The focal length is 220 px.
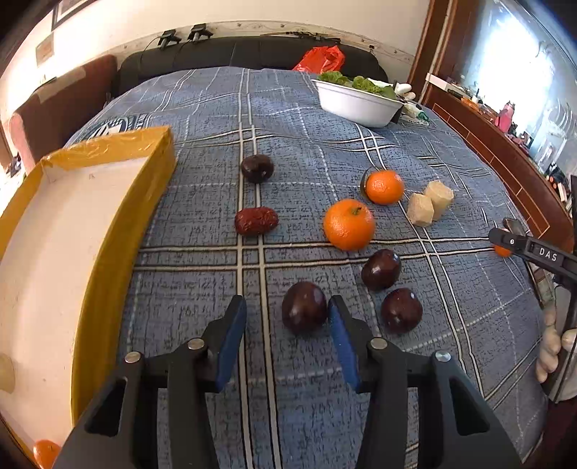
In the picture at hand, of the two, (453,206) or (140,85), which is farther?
(140,85)

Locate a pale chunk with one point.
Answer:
(5, 371)

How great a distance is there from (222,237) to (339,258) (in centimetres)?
8.5

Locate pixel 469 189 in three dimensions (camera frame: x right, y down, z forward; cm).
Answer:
(27.5, -8.0, 24.4)

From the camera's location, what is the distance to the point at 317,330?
0.123 m

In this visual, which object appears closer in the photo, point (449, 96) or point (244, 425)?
point (244, 425)

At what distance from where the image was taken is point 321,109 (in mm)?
288

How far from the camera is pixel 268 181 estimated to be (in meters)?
0.196

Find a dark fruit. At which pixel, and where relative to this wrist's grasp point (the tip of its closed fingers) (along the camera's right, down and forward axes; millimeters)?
(257, 168), offset (-25, -97, 49)

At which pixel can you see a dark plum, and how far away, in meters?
[304, 312], 0.108 meters

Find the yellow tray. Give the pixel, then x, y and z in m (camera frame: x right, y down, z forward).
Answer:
(108, 252), at (-0.098, 0.005, 0.092)

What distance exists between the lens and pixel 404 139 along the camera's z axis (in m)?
0.288

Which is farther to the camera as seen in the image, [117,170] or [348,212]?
[117,170]

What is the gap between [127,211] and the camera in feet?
0.369

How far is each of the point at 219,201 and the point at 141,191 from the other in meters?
0.065

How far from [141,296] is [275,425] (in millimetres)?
112

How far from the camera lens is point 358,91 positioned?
22.1cm

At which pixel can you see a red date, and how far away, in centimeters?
(256,221), 14.8 centimeters

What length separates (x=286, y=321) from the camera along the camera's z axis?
0.112m

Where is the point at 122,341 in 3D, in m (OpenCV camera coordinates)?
(-0.101, 0.060, 0.098)

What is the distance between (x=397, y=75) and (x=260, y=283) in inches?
76.71

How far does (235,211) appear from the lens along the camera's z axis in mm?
170
